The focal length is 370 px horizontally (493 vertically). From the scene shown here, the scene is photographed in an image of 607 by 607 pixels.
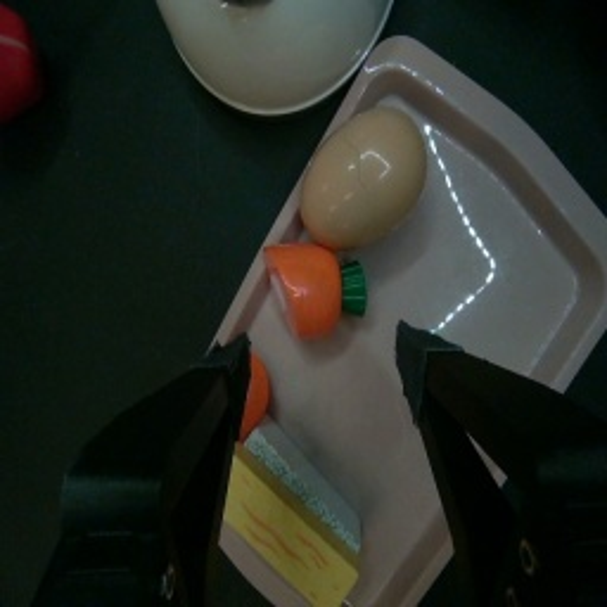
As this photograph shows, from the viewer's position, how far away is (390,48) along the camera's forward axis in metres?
0.184

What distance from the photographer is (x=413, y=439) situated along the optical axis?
20.0cm

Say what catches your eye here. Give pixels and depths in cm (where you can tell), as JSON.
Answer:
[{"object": "carrot", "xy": [307, 285], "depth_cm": 17.1}, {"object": "glossy pale pink tray", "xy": [529, 262]}, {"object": "desk", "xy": [105, 262]}]

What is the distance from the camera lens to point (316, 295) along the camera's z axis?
17.2 centimetres

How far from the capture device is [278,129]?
0.203 m

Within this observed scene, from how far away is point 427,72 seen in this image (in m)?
0.182

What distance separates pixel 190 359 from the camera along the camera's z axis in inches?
8.43
